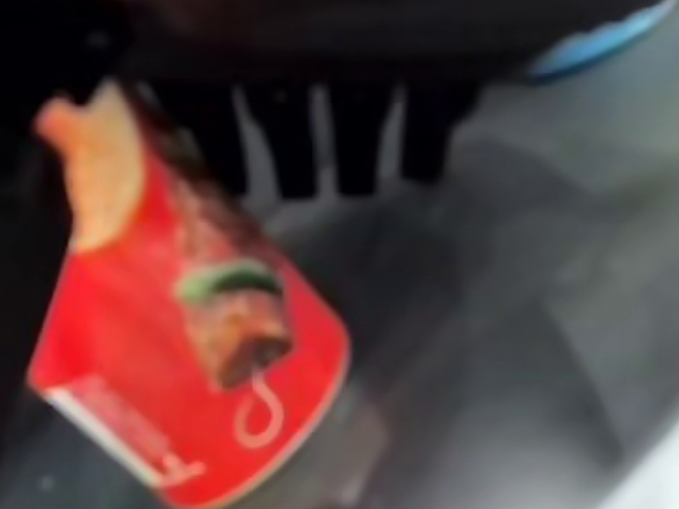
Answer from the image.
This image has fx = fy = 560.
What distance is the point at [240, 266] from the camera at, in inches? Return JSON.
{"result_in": 5}
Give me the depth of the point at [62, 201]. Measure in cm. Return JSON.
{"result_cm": 6}
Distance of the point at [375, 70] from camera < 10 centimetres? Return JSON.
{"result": true}
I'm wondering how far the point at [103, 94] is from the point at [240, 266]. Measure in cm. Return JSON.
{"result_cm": 5}
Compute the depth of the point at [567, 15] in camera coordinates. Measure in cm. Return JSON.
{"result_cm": 6}
